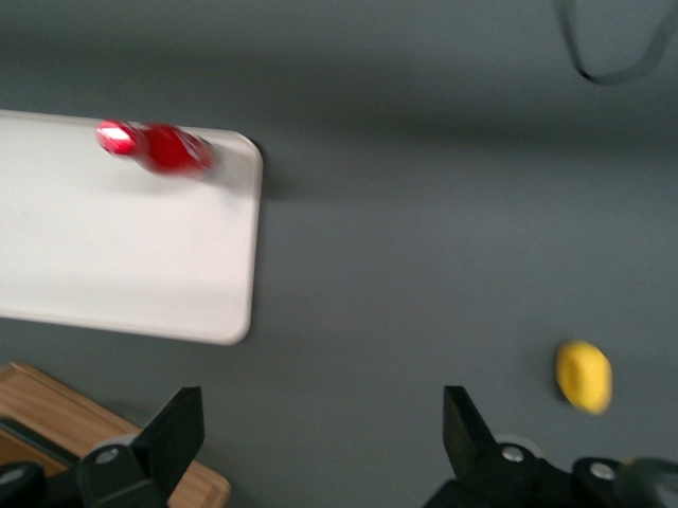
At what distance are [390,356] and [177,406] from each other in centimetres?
43.2

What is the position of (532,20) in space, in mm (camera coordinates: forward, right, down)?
(484, 226, -281)

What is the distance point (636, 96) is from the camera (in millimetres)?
489

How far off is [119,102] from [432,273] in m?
0.448

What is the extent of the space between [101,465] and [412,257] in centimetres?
44.9

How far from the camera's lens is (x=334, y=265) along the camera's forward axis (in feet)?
1.705

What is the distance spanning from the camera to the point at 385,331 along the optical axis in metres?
0.527

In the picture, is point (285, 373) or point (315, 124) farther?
point (285, 373)

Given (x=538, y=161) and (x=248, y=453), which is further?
(x=248, y=453)

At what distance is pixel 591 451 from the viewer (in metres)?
0.537

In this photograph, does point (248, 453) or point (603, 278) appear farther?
point (248, 453)

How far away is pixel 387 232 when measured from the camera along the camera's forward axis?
1.686 feet

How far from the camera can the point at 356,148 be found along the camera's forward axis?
19.85 inches

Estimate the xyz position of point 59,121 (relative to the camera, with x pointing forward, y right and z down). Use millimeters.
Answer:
(510, -358, -169)

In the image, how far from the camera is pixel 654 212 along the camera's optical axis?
503 millimetres

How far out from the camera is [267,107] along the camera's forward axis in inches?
19.76

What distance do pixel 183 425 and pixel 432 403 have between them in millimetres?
467

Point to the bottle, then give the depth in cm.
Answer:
(159, 148), 36.6 cm
